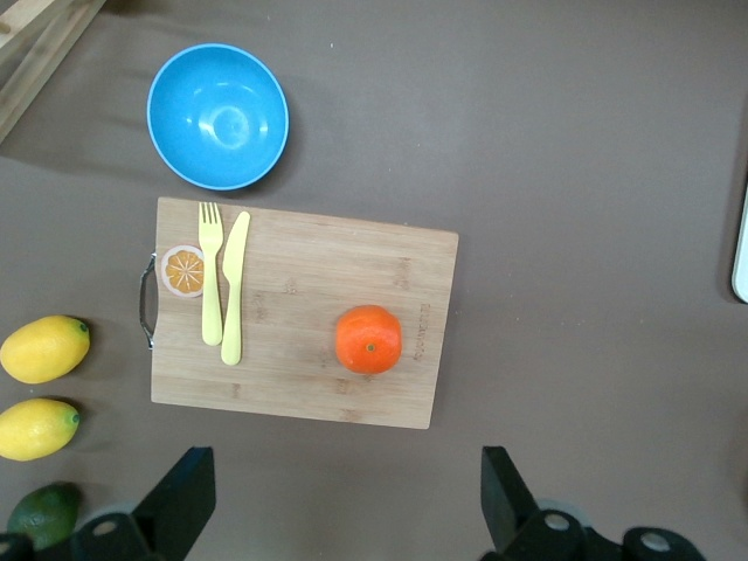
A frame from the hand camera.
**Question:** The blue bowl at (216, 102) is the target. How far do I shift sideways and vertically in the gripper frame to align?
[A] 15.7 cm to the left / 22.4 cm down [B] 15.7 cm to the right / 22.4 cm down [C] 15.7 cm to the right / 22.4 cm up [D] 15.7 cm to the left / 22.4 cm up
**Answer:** D

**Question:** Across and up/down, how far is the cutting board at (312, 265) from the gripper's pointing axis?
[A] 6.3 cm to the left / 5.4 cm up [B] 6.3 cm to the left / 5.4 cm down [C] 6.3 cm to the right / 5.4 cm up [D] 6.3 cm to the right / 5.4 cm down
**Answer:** A

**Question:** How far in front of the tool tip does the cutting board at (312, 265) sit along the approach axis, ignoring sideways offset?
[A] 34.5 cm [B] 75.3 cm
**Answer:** A

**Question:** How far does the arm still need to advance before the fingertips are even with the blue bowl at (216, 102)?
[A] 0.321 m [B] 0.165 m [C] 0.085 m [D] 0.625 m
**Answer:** A

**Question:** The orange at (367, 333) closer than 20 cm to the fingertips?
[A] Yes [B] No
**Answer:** B

